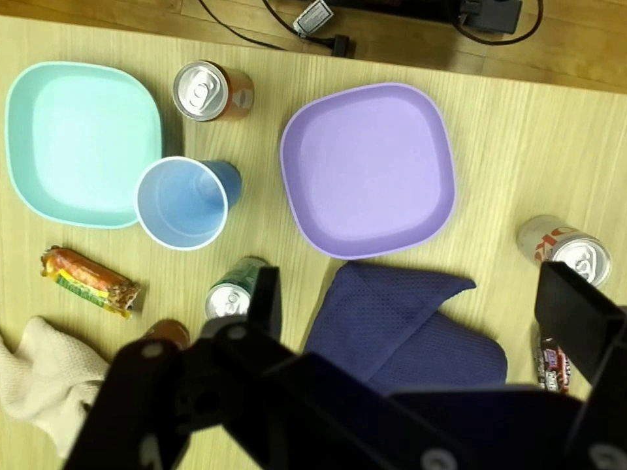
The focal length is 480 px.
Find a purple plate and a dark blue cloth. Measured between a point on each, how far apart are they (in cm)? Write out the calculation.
Purple plate: at (371, 170), depth: about 54.7 cm
Dark blue cloth: at (400, 326), depth: about 54.5 cm
Difference across the image: about 18.1 cm
Depth difference = 54.7 - 54.5 = 0.2 cm
Total distance = sqrt(difference across the image^2 + depth difference^2) = sqrt(18.1^2 + 0.2^2) = 18.1 cm
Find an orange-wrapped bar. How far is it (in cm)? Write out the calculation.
Location: (90, 281)
Edge pixels: (42, 256), (133, 302)
Size in the image = sqrt((133 - 42)^2 + (302 - 256)^2) = 102 px
Real size: about 12.4 cm
Distance from the camera = focal length * real size / size in the image = 480 * 12.4 / 102 = 58.4 cm
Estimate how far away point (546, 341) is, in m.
0.550
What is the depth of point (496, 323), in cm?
57.2
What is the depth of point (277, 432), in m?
0.099
